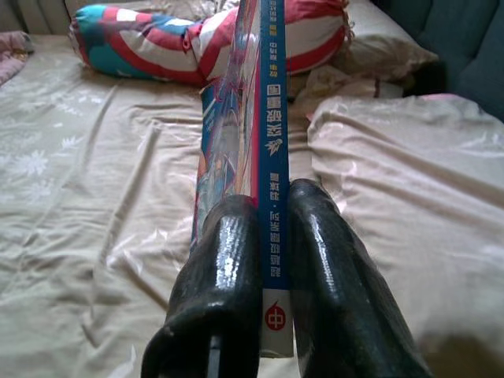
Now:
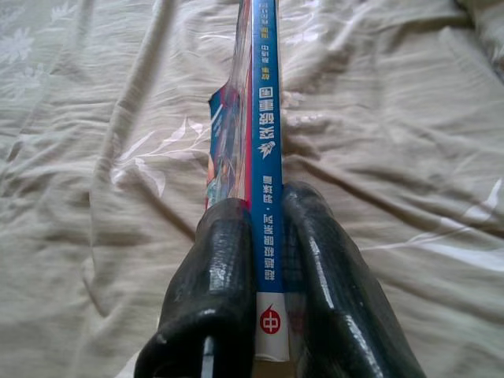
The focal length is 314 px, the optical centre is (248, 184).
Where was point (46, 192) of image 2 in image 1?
[58, 269]
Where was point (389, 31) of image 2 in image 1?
hidden
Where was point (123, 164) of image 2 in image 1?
[115, 253]
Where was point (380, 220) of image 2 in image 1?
hidden
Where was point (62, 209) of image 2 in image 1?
[71, 280]
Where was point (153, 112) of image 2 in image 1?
[135, 221]
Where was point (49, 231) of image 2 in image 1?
[60, 294]
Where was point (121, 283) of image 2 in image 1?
[110, 326]
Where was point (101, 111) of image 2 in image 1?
[98, 217]
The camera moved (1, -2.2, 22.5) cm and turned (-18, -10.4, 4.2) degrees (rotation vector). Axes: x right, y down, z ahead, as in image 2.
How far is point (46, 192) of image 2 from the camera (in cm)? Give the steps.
Match in image 1: (58, 269)
Lens distortion: small
Corrected for the turn = (58, 269) rotated by (18, 10.4, -4.2) degrees = (137, 176)
Shift in x = 137 − 46 = 91 px
Pixels from centre = 137 − 248 = -111 px
Depth = (focal length × move right − pixels from centre × move ahead) ÷ shift = (314 × 1 − (-111) × 22.5) ÷ 91 = (314 − (-2497.5)) ÷ 91 = 2811.5 ÷ 91 = 30.9 cm
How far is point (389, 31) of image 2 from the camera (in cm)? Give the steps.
Match in image 1: hidden, so can't triangulate
Depth by eye ≈ 36.9 cm
